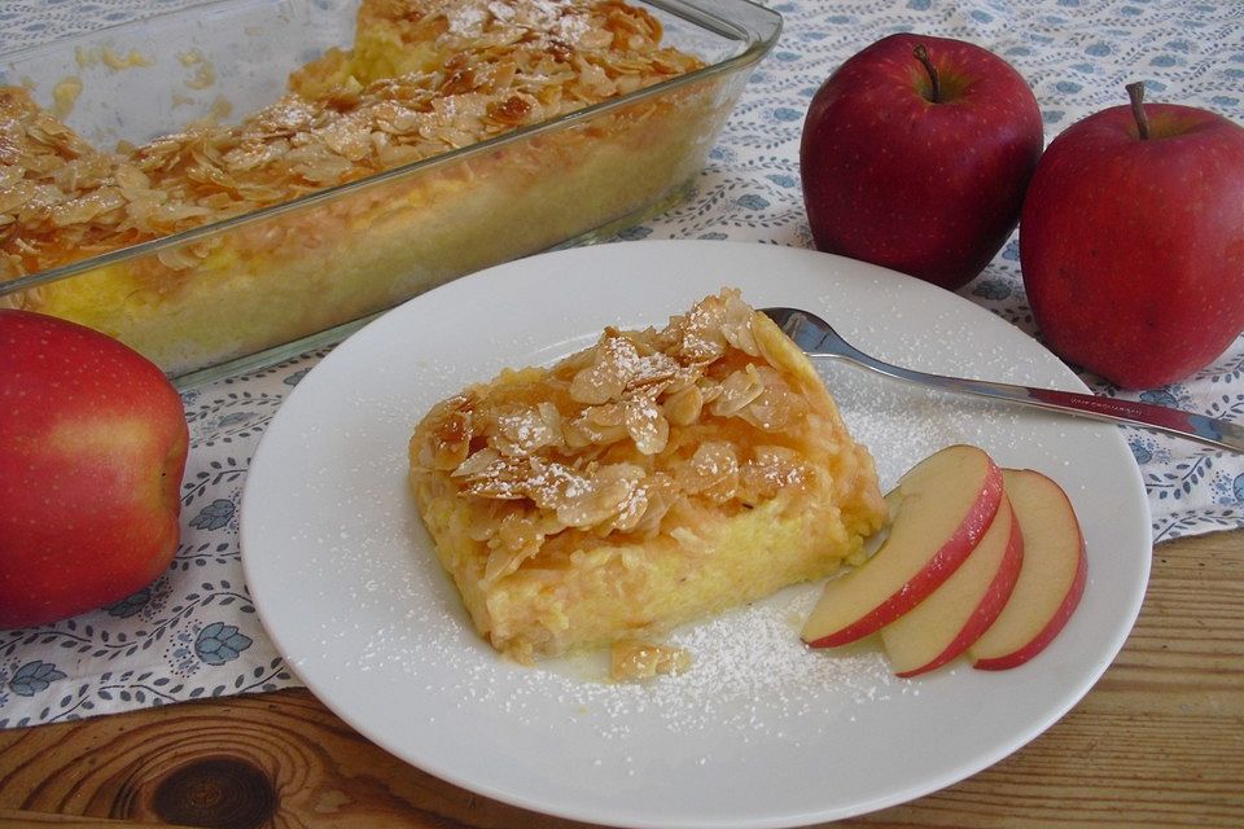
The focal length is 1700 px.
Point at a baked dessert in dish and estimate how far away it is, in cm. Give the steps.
Position in the image: (643, 485)
Opposite edges: (429, 531), (849, 438)
Span in the image = sqrt((849 - 429)**2 + (531 - 438)**2) = 430 px
Real span ~ 10.7 cm
Distance = focal length * real span / span in the image = 1700 * 10.7 / 430 = 42.3 cm
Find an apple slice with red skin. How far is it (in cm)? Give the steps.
Position in the image: (912, 545)
Opposite edges: (822, 647), (988, 455)
Span in the image = sqrt((988 - 822)**2 + (647 - 455)**2) = 254 px
Real span ~ 6.2 cm
Distance = focal length * real span / span in the image = 1700 * 6.2 / 254 = 41.5 cm
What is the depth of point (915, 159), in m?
0.508
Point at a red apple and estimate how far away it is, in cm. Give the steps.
Position in the image: (919, 156)
Opposite edges: (859, 257), (984, 49)
Span in the image = sqrt((984 - 859)**2 + (257 - 49)**2) = 243 px
Real span ~ 7.4 cm
Distance = focal length * real span / span in the image = 1700 * 7.4 / 243 = 51.8 cm
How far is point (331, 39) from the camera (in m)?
0.659
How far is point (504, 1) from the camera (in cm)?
61.2
